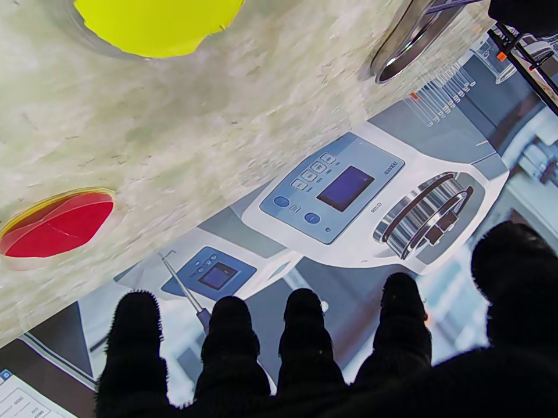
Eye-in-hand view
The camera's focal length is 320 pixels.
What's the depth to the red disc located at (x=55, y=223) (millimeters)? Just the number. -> 233
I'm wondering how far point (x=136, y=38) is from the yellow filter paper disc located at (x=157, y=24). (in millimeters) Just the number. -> 11
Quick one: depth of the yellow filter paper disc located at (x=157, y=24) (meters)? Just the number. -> 0.148
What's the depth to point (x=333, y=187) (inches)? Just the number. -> 27.2
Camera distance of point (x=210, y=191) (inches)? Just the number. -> 17.1
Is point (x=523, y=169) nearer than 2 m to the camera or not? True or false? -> true
